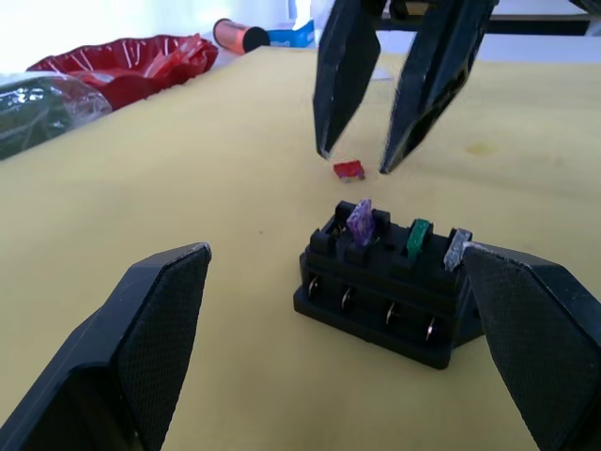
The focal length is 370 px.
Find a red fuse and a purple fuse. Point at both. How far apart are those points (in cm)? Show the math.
Red fuse: at (351, 169), depth ≈ 24.7 cm
Purple fuse: at (360, 223), depth ≈ 14.4 cm
Offset across the image ≈ 3.8 cm
Depth offset = 24.7 - 14.4 = 10.3 cm
Distance = √(offset across the image² + depth offset²) = √(3.8² + 10.3²) = 11.0 cm
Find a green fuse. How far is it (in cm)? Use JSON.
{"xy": [420, 227], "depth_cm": 14.0}
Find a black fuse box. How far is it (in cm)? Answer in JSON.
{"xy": [408, 305], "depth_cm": 13.5}
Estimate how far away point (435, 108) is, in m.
0.121
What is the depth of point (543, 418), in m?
0.069
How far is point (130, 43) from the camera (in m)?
0.556
